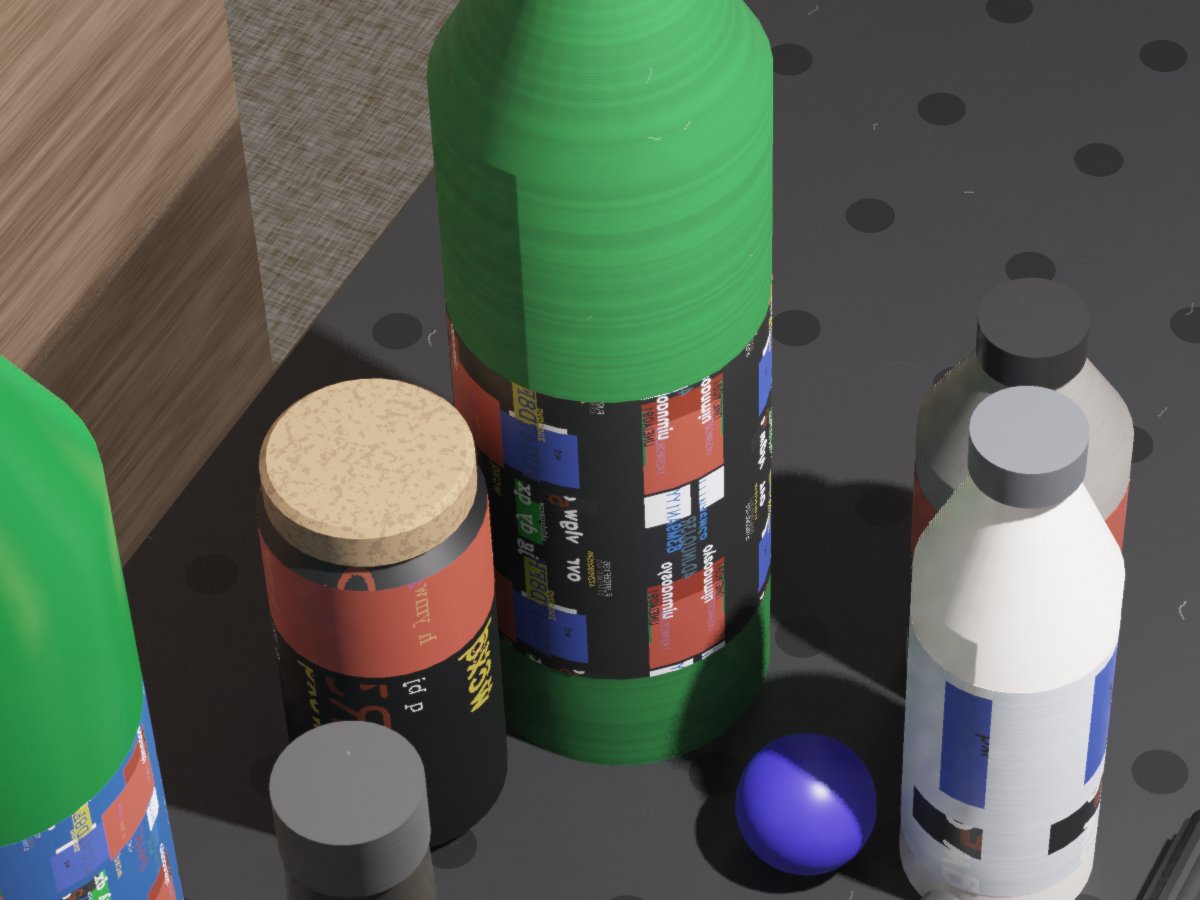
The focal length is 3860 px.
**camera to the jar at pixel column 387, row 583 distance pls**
101.0 cm.

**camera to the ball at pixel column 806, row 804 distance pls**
106.5 cm.

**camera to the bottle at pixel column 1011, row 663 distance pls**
99.2 cm.

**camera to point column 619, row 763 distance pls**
112.0 cm.

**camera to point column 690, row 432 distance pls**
102.3 cm.

